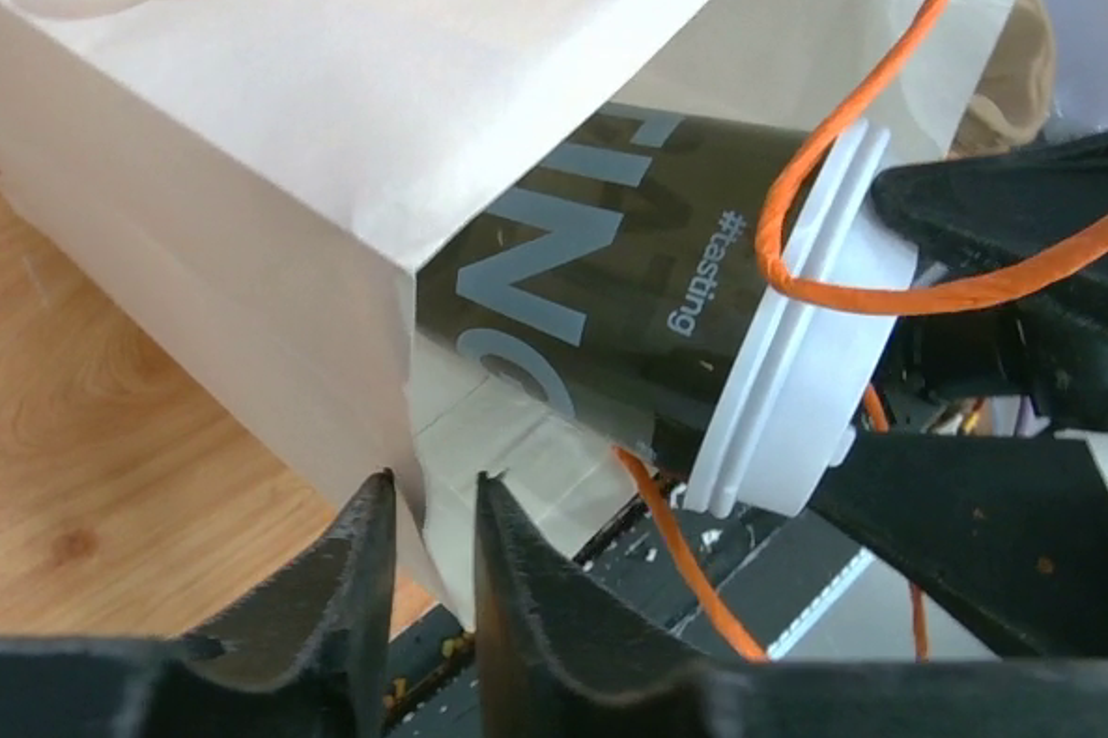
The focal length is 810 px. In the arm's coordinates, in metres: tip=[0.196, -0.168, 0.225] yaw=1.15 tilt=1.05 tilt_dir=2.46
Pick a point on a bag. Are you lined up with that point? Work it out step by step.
Bag: at (249, 107)
Going straight down, the gripper lands at: (227, 479)
Offset right in the image ≈ -0.043 m (measured in the arm's xy plane; from this camera angle, the point appears right of the landing spot)
Offset up in the image ≈ 0.052 m
Image right, in the arm's axes = (cos(yaw), sin(yaw)) = (cos(1.15), sin(1.15)) = (0.408, 0.913)
Image up, in the arm's axes = (-sin(yaw), cos(yaw)) = (-0.913, 0.408)
Move = offset right · image right + offset up · image up = -0.043 · (0.408, 0.913) + 0.052 · (-0.913, 0.408) = (-0.065, -0.018) m
Target = tip + move = (0.196, -0.168) + (-0.065, -0.018) = (0.131, -0.186) m
Distance to move = √((-0.065)² + (-0.018)²) = 0.067 m
Lined up (within 0.02 m)? 0.067 ≥ 0.02, so no
